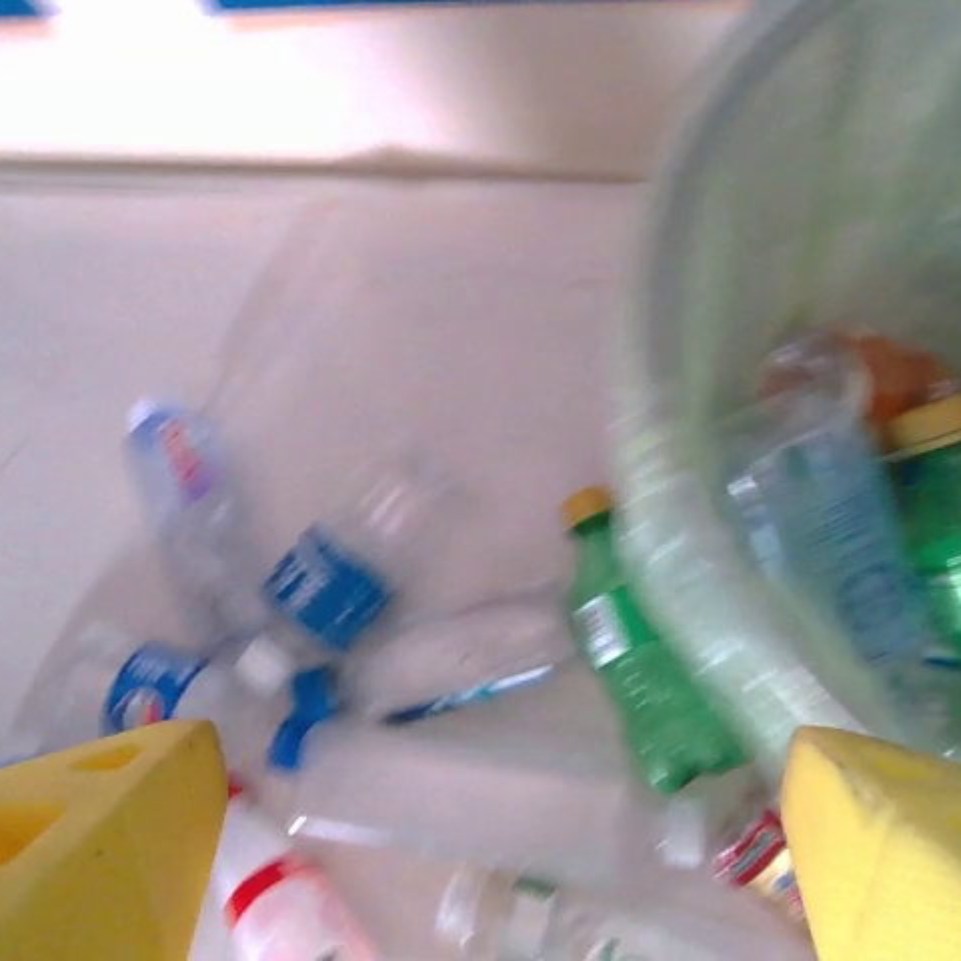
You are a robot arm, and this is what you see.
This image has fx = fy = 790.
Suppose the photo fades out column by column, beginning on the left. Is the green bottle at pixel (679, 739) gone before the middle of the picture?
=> no
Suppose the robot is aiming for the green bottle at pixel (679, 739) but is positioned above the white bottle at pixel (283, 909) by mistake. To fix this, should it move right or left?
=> right
